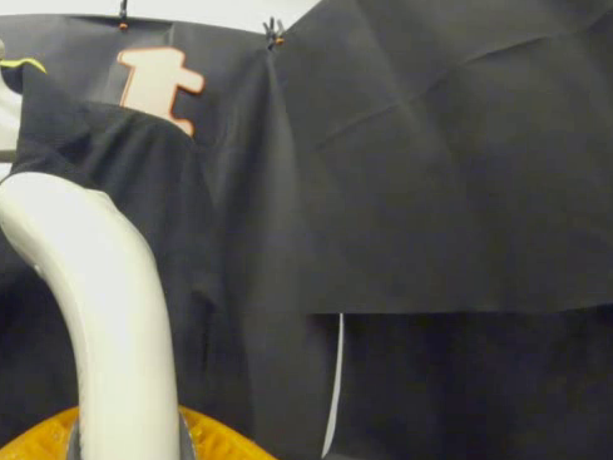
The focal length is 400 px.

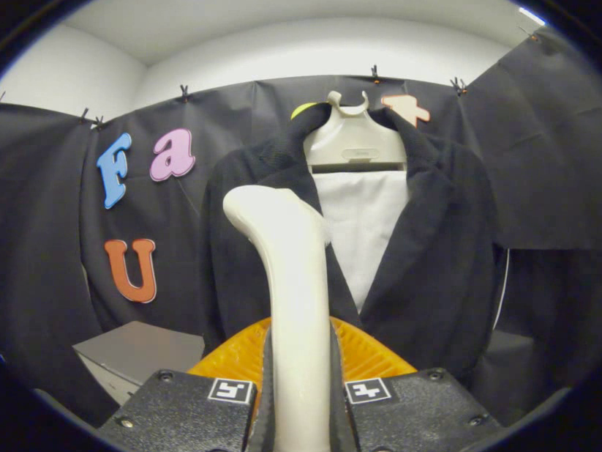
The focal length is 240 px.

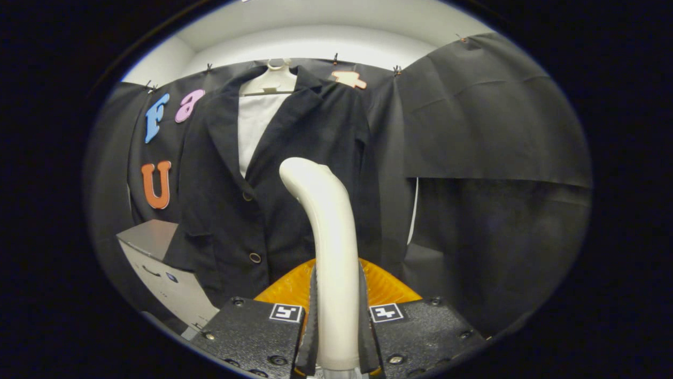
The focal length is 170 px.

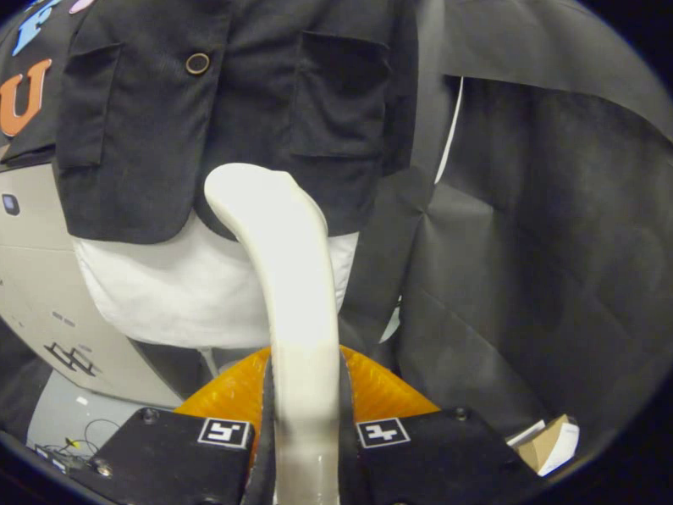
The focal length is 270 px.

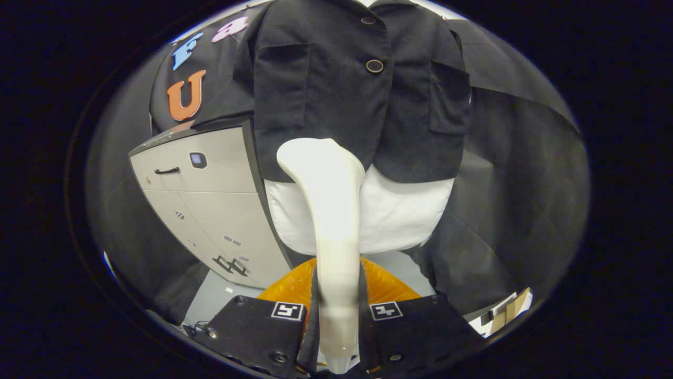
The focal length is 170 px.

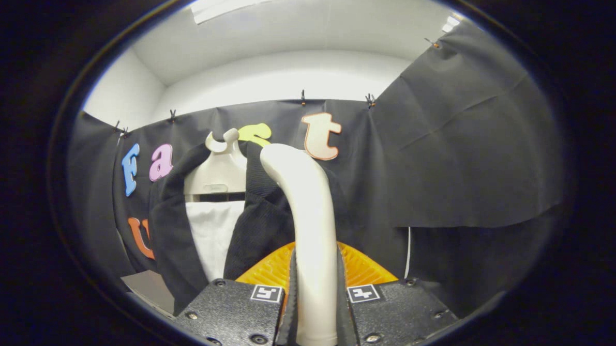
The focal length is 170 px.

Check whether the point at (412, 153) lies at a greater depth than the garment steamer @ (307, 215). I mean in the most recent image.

Yes.

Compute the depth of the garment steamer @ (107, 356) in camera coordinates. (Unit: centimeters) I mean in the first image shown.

9.6

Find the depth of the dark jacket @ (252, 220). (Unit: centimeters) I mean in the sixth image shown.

19.5

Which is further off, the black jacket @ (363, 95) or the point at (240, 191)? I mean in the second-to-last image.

point at (240, 191)

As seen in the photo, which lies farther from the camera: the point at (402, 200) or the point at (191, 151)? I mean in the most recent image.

point at (402, 200)

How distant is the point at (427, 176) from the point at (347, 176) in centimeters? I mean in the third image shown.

49.0

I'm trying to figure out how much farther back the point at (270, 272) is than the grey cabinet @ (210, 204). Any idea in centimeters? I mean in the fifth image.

28.7

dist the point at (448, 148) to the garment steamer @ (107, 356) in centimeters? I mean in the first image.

59.1

